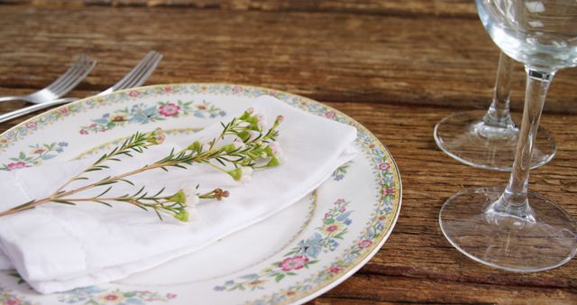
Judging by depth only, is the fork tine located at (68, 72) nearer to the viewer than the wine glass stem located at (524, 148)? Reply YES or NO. NO
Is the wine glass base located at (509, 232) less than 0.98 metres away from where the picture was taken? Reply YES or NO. YES
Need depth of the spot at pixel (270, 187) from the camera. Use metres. 0.505 metres
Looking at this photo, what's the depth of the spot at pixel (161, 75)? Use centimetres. 68.1 centimetres
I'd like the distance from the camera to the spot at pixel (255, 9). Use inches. 32.0 inches
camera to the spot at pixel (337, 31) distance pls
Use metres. 0.768 metres
